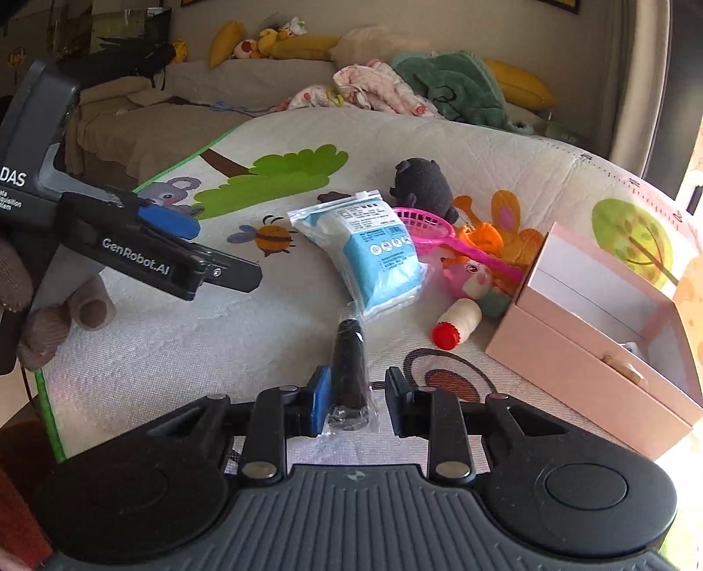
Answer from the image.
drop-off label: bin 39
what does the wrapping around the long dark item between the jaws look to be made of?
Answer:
It looks like thin clear plastic.
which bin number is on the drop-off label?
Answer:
The label says bin 39.
Could you figure out which of the spot at (415, 66) and the spot at (236, 301) is farther away?
Answer:
The spot at (415, 66)
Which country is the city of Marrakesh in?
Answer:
Marrakesh is in Morocco.
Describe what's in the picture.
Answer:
A gripper's jaws are over a cartoon-print mat with toys, a blue and white packet, a dark item in clear wrap and an open pink box, while a gloved hand holds another gripper on the left.
